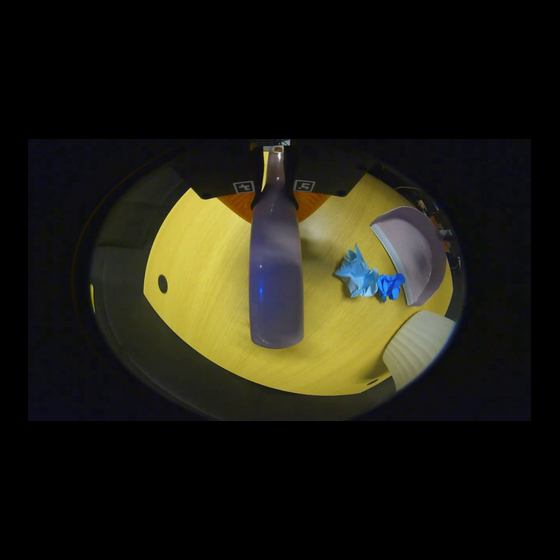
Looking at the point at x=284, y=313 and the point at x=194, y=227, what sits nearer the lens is the point at x=284, y=313.
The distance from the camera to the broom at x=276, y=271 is 0.08 meters.
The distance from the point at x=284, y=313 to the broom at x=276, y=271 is 0.03 meters.
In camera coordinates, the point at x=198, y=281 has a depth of 0.21 meters.
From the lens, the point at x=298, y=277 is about 0.08 meters away.
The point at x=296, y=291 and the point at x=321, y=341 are 0.17 meters apart.
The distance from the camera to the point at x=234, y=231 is 0.20 meters.
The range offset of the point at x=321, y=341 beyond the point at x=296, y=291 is 0.09 meters.
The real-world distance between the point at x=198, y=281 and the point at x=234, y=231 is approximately 0.14 meters.
